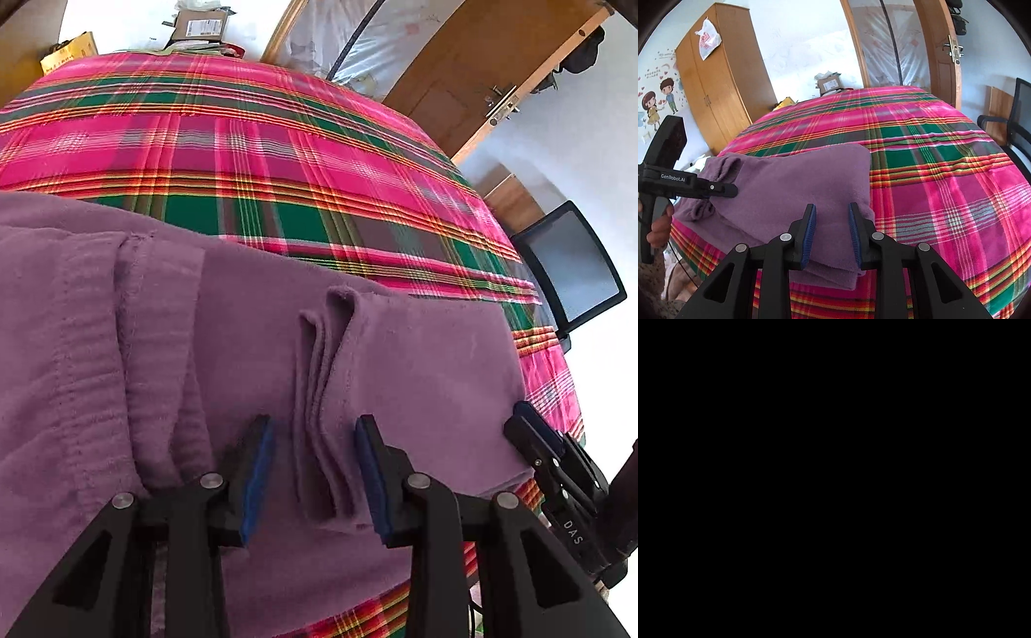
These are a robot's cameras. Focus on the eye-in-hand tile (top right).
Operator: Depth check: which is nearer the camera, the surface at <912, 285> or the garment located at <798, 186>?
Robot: the surface at <912, 285>
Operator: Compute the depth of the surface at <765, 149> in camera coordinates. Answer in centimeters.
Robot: 32.6 centimeters
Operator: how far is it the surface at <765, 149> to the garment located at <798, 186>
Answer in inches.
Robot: 8.6 inches
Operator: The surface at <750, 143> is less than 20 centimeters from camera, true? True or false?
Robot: false
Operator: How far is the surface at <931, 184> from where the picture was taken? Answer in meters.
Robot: 0.142 meters
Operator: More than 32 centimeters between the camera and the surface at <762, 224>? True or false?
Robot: false
